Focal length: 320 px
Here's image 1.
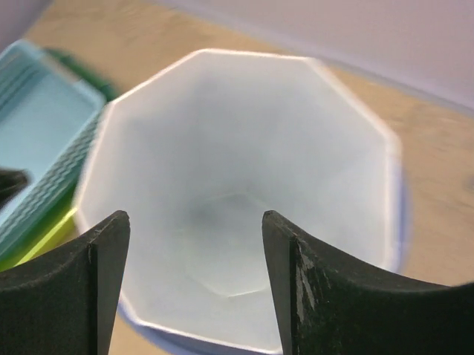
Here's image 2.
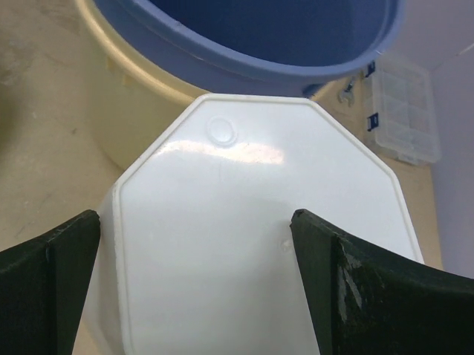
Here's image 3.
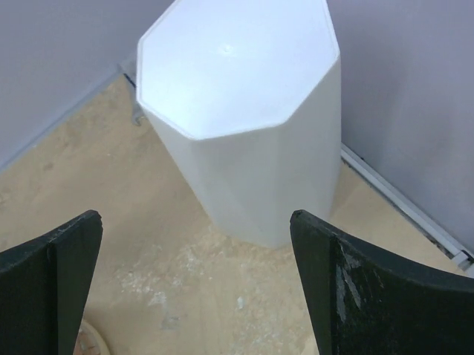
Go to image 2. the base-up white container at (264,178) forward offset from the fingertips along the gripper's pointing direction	1.7 centimeters
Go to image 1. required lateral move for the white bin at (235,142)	Right
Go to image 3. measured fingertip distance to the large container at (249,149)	10.7 centimeters
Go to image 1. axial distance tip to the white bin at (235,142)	19.2 centimeters
